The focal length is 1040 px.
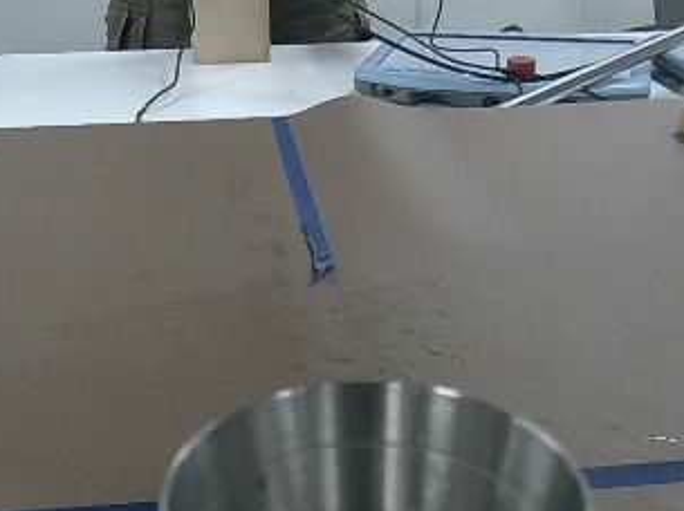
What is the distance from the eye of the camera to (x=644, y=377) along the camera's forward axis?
0.367 metres

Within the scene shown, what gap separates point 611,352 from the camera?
0.383 m

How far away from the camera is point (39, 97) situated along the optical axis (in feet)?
3.652

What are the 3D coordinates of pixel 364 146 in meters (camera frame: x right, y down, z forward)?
(0.013, -0.063, 0.607)

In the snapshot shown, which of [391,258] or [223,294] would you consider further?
[391,258]

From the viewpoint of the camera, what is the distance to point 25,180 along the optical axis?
0.558 meters

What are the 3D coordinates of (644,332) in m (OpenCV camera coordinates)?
(0.114, 0.029, 0.398)

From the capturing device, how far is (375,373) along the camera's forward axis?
36.9 centimetres

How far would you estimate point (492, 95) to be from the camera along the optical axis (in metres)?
1.028

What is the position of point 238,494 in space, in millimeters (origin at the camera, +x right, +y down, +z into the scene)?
(-17, 40, 175)

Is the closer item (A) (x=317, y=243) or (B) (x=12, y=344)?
(B) (x=12, y=344)

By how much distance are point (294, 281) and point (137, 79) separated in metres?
0.802

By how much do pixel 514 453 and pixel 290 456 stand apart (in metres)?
0.038

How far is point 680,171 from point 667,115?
110 mm

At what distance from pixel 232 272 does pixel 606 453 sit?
0.612ft

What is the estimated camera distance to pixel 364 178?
1.832 ft

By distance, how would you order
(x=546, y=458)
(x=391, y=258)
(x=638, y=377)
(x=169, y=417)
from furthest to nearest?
1. (x=391, y=258)
2. (x=638, y=377)
3. (x=169, y=417)
4. (x=546, y=458)

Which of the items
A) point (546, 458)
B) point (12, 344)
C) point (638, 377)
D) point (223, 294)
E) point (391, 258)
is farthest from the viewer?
point (391, 258)

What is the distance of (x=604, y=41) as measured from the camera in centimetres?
118.9

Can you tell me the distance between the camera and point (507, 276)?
17.52 inches

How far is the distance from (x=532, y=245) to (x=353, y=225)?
85mm

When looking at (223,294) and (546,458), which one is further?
(223,294)

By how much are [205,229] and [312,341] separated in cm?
12.5
